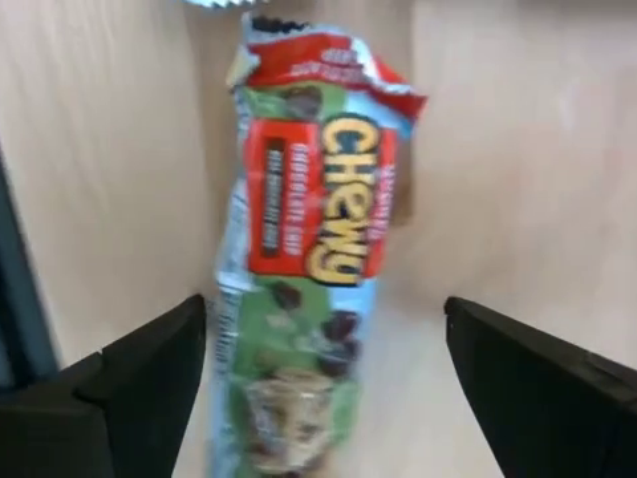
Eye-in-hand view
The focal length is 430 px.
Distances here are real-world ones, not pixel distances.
As the crow flies, pixel <498, 170> to pixel <442, 434> is 6.9 centimetres.
From the viewpoint, pixel <442, 434> is farther than pixel <498, 170> by approximately 2.4 centimetres.
Pixel <556, 437> has a depth from the camera of 7.3 centimetres.
Pixel <556, 437> and pixel <301, 302> sit about 4.9 centimetres from each other.
The Euclidean distance from pixel <230, 348> to pixel <328, 335> measures 2.2 centimetres.
The distance between the camera and pixel <230, 348> comes out to 9.2 centimetres.
From where the picture was taken, pixel <301, 302> is about 8.9 centimetres away.
